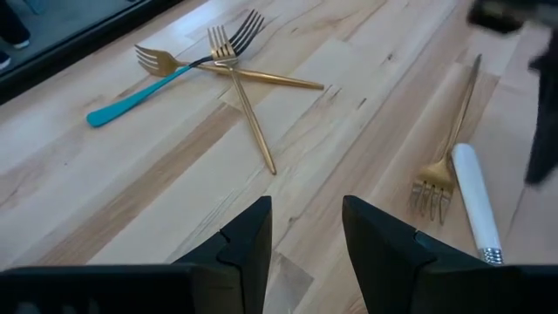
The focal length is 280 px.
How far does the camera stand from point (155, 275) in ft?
0.115

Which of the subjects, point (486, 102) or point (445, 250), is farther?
point (486, 102)

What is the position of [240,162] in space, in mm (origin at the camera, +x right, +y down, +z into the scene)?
(-35, 2, 235)

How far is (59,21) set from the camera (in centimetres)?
213.3

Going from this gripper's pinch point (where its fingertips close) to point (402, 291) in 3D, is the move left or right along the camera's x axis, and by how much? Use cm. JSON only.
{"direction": "right", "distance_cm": 1.8}

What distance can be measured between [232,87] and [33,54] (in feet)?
0.757

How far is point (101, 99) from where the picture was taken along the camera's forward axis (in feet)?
0.960

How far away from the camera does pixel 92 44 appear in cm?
34.3

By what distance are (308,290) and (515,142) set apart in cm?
20.6

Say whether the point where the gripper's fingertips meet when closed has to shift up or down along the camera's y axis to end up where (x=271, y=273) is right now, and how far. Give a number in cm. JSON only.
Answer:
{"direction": "down", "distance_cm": 5.4}

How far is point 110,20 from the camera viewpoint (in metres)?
0.353

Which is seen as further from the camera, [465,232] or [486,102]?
[486,102]

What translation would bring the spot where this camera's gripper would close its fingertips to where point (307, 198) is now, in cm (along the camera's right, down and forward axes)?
(0.9, 1.0, 10.3)

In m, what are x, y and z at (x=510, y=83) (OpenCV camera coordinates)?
(0.219, -0.073, 0.268)

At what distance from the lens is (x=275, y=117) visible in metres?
0.262

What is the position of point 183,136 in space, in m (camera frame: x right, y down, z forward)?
(-0.089, -0.021, 0.256)

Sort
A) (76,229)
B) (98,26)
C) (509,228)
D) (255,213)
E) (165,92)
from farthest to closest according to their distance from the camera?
(98,26), (165,92), (76,229), (509,228), (255,213)

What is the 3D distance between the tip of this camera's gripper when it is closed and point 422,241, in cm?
4.7

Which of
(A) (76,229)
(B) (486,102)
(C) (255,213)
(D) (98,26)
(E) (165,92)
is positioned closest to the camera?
(C) (255,213)

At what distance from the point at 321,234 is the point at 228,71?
197 mm

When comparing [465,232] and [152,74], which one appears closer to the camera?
[465,232]

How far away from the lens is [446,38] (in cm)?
31.4

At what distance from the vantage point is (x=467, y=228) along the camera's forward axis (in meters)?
0.191

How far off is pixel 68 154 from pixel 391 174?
280mm

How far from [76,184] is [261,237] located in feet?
0.740

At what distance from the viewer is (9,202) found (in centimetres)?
22.6

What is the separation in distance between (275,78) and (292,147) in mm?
89
